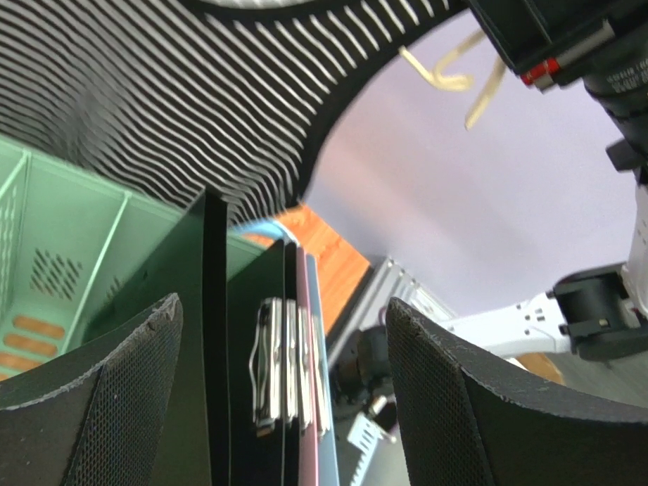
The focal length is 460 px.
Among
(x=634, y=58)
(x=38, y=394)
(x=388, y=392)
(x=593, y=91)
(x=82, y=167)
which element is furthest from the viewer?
(x=388, y=392)

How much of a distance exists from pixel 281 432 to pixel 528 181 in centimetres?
62.5

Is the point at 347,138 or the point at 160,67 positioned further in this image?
the point at 347,138

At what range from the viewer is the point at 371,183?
2.879 ft

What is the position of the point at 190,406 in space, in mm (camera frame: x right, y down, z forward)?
(-86, 105, 283)

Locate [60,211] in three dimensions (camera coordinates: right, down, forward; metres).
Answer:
(-0.232, -0.028, 0.383)

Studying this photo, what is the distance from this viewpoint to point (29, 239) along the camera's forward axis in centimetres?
41.8

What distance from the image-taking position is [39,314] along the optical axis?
1.713 ft

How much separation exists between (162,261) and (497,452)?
353 millimetres

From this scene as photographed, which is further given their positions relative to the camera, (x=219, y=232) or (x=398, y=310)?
(x=219, y=232)

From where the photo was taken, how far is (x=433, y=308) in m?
0.951

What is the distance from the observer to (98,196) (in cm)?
36.7

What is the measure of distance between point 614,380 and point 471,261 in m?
2.479

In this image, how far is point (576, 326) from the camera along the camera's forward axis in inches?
21.60

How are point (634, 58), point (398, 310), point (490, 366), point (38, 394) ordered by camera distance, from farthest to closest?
point (634, 58), point (398, 310), point (490, 366), point (38, 394)

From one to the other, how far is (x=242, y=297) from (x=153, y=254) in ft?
0.310

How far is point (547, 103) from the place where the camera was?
2.233 ft

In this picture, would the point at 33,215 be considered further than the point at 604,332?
No

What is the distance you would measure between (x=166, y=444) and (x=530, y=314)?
459 millimetres

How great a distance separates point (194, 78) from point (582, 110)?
0.576 metres

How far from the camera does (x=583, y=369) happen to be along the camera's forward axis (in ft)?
8.719

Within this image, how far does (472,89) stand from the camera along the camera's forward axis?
2.325 feet

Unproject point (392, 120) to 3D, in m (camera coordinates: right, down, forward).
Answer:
(0.114, -0.208, 0.790)
